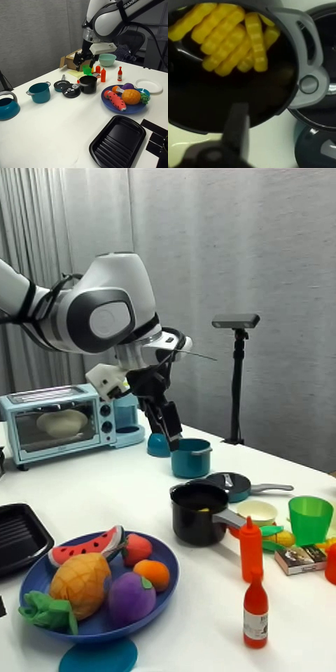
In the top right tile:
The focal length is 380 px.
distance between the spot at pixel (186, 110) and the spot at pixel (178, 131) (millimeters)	55
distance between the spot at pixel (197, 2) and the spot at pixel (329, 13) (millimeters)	137
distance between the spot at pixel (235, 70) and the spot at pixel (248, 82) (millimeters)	17
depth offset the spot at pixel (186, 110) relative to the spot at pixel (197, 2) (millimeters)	79
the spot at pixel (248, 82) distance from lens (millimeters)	346
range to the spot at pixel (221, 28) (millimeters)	324
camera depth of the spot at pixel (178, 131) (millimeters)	364
